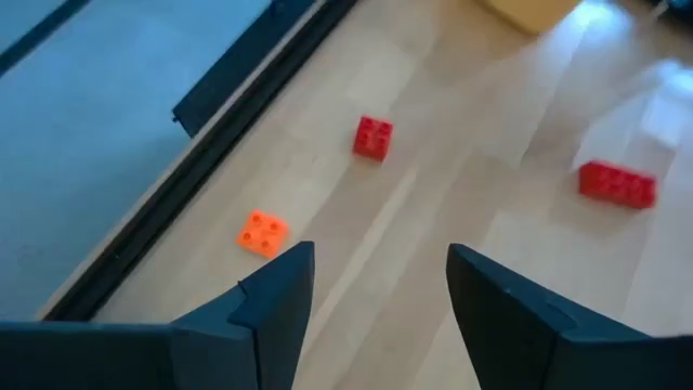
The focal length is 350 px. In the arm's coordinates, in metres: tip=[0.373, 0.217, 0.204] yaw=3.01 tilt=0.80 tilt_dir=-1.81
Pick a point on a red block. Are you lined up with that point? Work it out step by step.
Red block: at (373, 138)
Spot straight below the gripper: (338, 325)
Gap right in the image ≈ 0.029 m
Gap up in the image ≈ 0.163 m
Image right, in the arm's axes = (cos(yaw), sin(yaw)) = (cos(3.01), sin(3.01)) = (-0.991, 0.131)
Image up, in the arm's axes = (-sin(yaw), cos(yaw)) = (-0.131, -0.991)
Move = gap right * image right + gap up * image up = 0.029 * (-0.991, 0.131) + 0.163 * (-0.131, -0.991) = (-0.050, -0.158) m
Goal = tip + move = (0.373, 0.217) + (-0.050, -0.158) = (0.323, 0.059) m
Length of the move = sqrt((-0.050)^2 + (-0.158)^2) = 0.166 m
Lined up (within 0.02 m)? 0.166 >= 0.02, so no
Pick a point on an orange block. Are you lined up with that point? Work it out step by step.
Orange block: at (263, 232)
Spot straight below the gripper: (338, 325)
Gap right in the image ≈ -0.065 m
Gap up in the image ≈ 0.071 m
Image right, in the arm's axes = (cos(yaw), sin(yaw)) = (cos(3.01), sin(3.01)) = (-0.991, 0.131)
Image up, in the arm's axes = (-sin(yaw), cos(yaw)) = (-0.131, -0.991)
Move = gap right * image right + gap up * image up = -0.065 * (-0.991, 0.131) + 0.071 * (-0.131, -0.991) = (0.055, -0.079) m
Goal = tip + move = (0.373, 0.217) + (0.055, -0.079) = (0.428, 0.138) m
Length of the move = sqrt(0.055^2 + (-0.079)^2) = 0.096 m
Lined up (within 0.02 m)? 0.096 >= 0.02, so no
